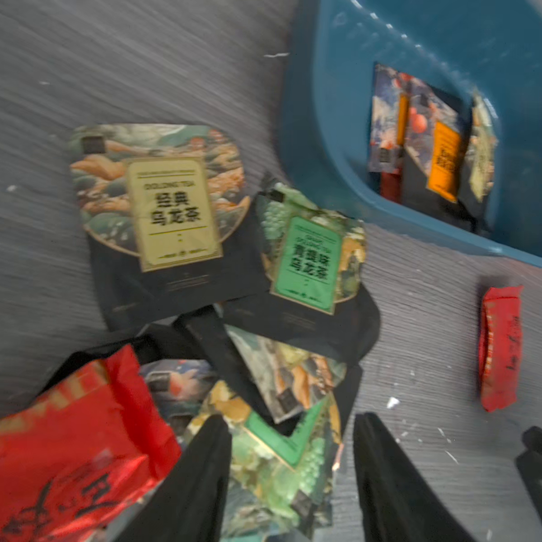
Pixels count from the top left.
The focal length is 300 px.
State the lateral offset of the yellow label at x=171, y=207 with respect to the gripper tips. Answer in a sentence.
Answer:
Lining my fingers up with the yellow label at x=171, y=207 takes a sideways move of 5.4 centimeters left.
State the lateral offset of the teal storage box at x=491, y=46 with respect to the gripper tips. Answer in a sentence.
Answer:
Lining my fingers up with the teal storage box at x=491, y=46 takes a sideways move of 15.9 centimeters right.
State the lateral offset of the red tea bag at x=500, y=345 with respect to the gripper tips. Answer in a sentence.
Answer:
Lining my fingers up with the red tea bag at x=500, y=345 takes a sideways move of 19.4 centimeters right.
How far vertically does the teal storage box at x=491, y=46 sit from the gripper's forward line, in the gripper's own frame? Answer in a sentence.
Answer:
In the gripper's frame, the teal storage box at x=491, y=46 sits relative to its pointing line, up or down, at 12.2 centimeters up.
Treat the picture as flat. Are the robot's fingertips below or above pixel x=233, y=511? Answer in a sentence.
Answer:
In the picture, the robot's fingertips are above pixel x=233, y=511.
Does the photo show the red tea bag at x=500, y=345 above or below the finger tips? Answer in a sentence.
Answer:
The red tea bag at x=500, y=345 appears above the finger tips in the photo.
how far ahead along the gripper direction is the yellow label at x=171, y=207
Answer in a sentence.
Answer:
The approach-axis offset between the TCP and the yellow label at x=171, y=207 is 8.0 centimeters.
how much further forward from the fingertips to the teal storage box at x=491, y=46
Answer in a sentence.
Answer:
Measured along the approach axis, the fingertips are short of the teal storage box at x=491, y=46 by 21.6 centimeters.
